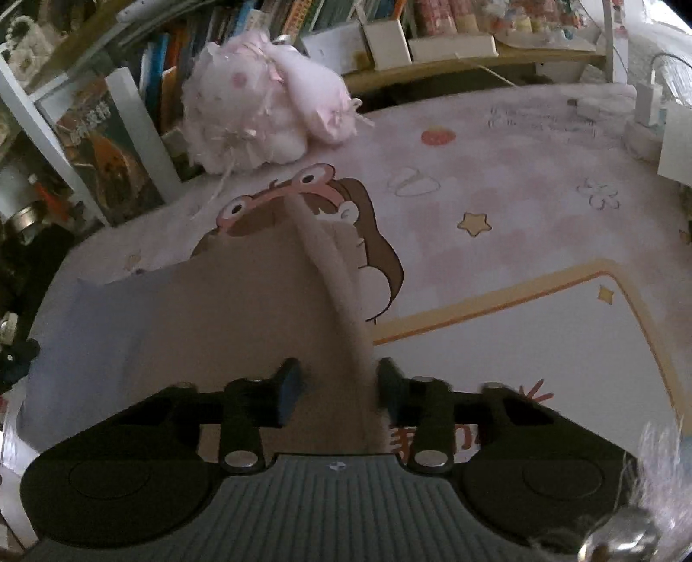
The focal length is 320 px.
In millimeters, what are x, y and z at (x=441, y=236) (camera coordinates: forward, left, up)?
(224, -77, 38)

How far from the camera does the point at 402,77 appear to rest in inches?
14.13

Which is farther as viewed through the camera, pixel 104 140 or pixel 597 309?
pixel 104 140

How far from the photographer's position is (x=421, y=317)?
7.59 inches

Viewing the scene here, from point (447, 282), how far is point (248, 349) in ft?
0.43

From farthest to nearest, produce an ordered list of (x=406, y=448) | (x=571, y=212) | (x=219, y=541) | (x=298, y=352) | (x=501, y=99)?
(x=501, y=99)
(x=571, y=212)
(x=298, y=352)
(x=406, y=448)
(x=219, y=541)

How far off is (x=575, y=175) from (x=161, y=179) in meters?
0.51

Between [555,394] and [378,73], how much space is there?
0.42m

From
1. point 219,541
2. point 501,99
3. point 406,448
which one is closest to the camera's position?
point 219,541

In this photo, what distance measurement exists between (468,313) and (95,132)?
1.719 feet

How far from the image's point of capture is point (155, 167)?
395 millimetres

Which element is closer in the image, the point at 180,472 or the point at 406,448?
the point at 180,472

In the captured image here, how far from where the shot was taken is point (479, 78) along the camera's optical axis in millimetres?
342

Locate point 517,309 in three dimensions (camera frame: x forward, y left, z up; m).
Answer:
(0.172, -0.110, -0.013)

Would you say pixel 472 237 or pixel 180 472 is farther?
pixel 472 237

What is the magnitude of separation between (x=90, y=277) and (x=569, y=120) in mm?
688

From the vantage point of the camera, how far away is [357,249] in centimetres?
24.3

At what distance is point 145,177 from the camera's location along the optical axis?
38.7 centimetres

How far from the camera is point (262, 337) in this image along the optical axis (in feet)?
0.59

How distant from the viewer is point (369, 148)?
0.32 m

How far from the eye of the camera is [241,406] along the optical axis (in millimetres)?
80

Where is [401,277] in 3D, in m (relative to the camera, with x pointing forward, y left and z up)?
(0.215, -0.045, 0.007)

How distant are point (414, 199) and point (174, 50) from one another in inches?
17.18
